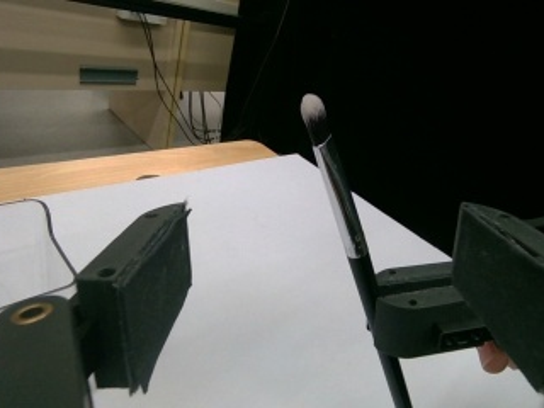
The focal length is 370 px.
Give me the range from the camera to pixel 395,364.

Pixel 395,364 appears at a camera distance of 14.0 cm.

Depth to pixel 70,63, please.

The estimated depth of pixel 70,63 from the camera is 129.4 cm.

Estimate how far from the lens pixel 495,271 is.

Measured from the camera, pixel 495,271 is 7.9 cm away.

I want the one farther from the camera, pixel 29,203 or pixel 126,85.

From the camera's viewpoint, the farther of pixel 29,203 and pixel 126,85 is pixel 126,85.

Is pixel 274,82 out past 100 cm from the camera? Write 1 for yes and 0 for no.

1

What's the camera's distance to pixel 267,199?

The scene depth at pixel 267,199 is 48.2 cm.

